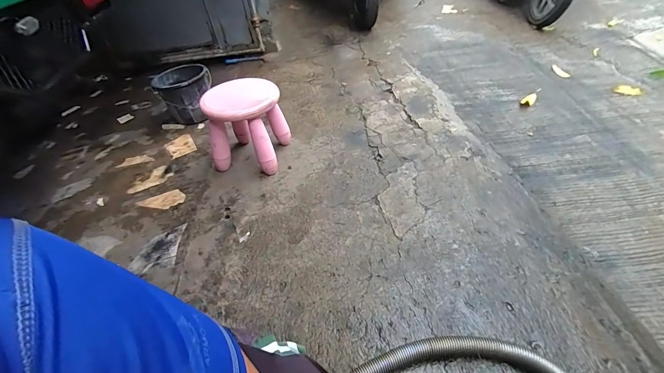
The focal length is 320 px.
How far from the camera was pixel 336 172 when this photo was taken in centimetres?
125.6

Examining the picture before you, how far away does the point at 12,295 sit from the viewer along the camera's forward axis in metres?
0.13

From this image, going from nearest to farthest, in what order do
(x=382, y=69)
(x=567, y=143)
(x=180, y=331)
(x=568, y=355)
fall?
1. (x=180, y=331)
2. (x=568, y=355)
3. (x=567, y=143)
4. (x=382, y=69)

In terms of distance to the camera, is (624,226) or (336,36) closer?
(624,226)

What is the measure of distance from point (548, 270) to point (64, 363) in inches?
44.08

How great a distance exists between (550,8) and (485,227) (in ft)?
6.32

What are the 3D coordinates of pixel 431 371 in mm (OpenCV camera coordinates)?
(230, 428, 735)

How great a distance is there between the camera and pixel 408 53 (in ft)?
6.72

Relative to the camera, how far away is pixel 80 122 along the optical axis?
181.7 centimetres

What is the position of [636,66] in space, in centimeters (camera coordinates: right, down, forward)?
(171.1, -67.6, 178.7)

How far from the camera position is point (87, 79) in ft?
7.03

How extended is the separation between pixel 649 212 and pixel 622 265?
0.29m

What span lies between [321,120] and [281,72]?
0.69m

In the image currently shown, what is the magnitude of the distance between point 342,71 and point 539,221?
136.3cm

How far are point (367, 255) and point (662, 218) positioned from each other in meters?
1.09

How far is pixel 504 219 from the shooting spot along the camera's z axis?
107.3 centimetres

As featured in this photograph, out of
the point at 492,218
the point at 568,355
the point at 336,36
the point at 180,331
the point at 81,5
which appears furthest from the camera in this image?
the point at 336,36

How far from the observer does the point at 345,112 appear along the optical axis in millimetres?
1592

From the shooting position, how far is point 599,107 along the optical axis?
1561 mm

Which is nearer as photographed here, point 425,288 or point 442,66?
point 425,288

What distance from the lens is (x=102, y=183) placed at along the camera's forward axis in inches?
53.09

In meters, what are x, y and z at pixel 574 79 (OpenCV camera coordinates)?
(1.335, -0.588, 1.747)

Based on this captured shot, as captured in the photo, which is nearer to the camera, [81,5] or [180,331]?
[180,331]
